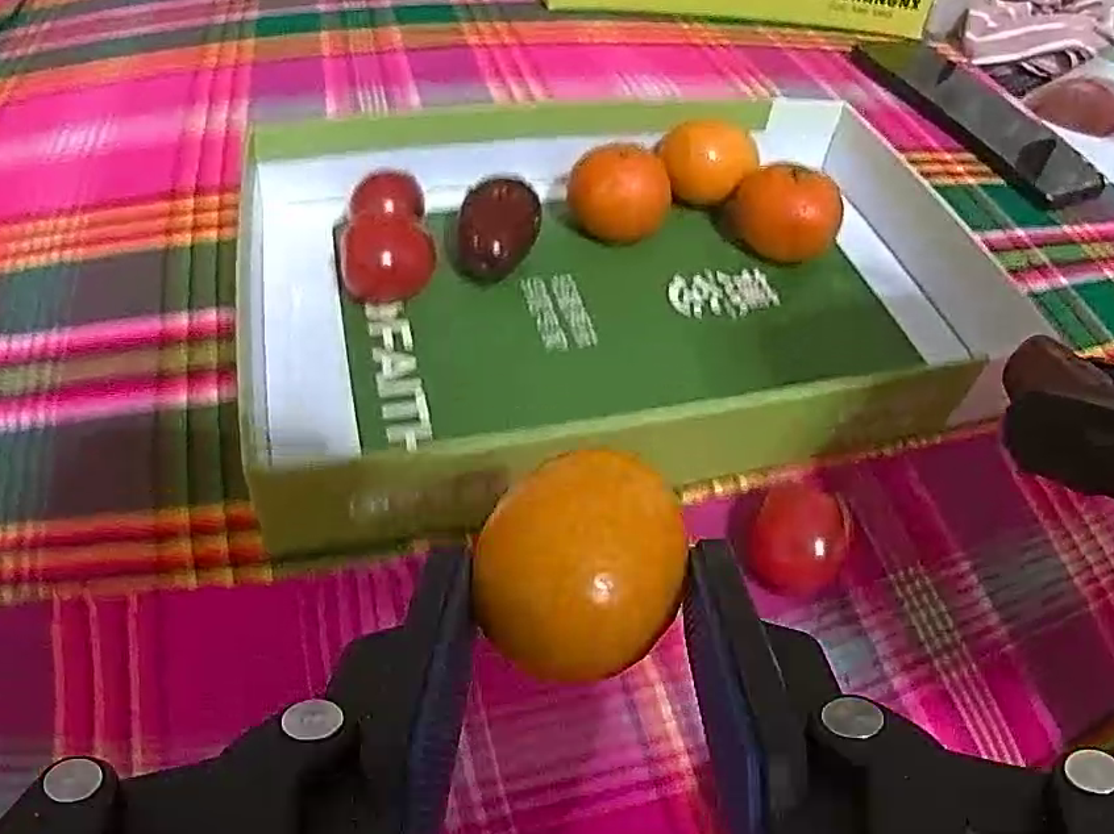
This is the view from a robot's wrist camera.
Is the orange @ column 581, row 555 less than 7.3 centimetres in width? Write 1 for yes and 0 for no.
=> 1
To place the brown date at the orange @ column 581, row 555, would a person move it down or up in the picture?
=> Down.
Seen from the camera, does the brown date appear closer or farther than the green box @ column 325, row 484?
=> Farther.
Which direction must the green box @ column 325, row 484 be moved, horizontally, to be centred in the photograph?
=> Right.
So to get the orange @ column 581, row 555 to the red tomato @ column 801, row 526, are we moving it closer to the camera or farther from the camera?
=> Farther.
To end up at the green box @ column 325, row 484, should the brown date be nudged left or right?
=> Left.
